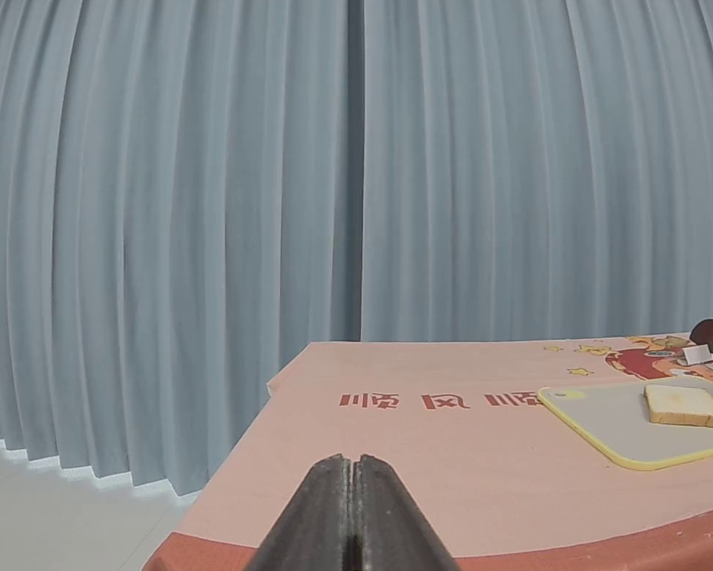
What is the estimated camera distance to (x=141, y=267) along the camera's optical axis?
1.206 m

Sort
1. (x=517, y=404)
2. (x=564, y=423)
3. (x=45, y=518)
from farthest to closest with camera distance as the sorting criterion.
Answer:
(x=45, y=518), (x=517, y=404), (x=564, y=423)

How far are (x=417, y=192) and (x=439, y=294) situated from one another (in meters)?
0.331

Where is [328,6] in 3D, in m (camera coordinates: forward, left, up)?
(1.143, 0.092, 0.991)

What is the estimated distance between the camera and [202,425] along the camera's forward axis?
4.034 feet

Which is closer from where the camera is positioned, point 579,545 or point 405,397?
point 579,545

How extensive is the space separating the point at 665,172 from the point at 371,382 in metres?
1.389

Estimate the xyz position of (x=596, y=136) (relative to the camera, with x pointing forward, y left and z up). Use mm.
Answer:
(1127, -836, 507)

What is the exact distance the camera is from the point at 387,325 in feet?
3.900

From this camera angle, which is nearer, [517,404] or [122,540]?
[517,404]

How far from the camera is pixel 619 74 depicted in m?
1.108

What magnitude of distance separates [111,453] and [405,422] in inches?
54.97

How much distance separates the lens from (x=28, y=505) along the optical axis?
1.002 meters

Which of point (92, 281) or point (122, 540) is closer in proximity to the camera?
point (122, 540)

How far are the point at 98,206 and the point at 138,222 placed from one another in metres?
0.190

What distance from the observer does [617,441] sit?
0.288 metres

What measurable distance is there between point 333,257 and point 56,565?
1300mm

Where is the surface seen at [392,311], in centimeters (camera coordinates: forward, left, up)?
(119.6, -11.5, -8.1)

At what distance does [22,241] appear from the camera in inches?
47.07

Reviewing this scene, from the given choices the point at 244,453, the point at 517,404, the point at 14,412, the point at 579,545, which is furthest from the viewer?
the point at 14,412

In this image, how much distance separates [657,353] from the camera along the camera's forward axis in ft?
1.889

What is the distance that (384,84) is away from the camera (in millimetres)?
1137

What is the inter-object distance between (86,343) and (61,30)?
1.353 metres
